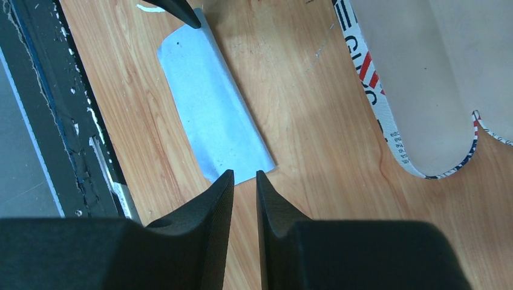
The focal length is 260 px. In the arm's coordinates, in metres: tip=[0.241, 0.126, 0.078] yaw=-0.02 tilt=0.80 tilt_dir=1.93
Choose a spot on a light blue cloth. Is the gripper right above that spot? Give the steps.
Light blue cloth: pixel (223, 135)
Spot straight below the gripper: (276, 156)
Offset right in the image ≈ -0.047 m
Offset up in the image ≈ 0.016 m
Image right, in the arm's axes = (cos(yaw), sin(yaw)) = (cos(-0.02), sin(-0.02)) = (1.000, -0.020)
Image up, in the arm's axes = (-sin(yaw), cos(yaw)) = (0.020, 1.000)
Move = offset right × image right + offset up × image up = -0.047 × (1.000, -0.020) + 0.016 × (0.020, 1.000) = (-0.047, 0.017) m
Target = tip + move = (0.241, 0.126) + (-0.047, 0.017) = (0.194, 0.143) m
Distance to move = √((-0.047)² + 0.017²) = 0.050 m
Lined up (within 0.02 m)? 0.050 ≥ 0.02, so no
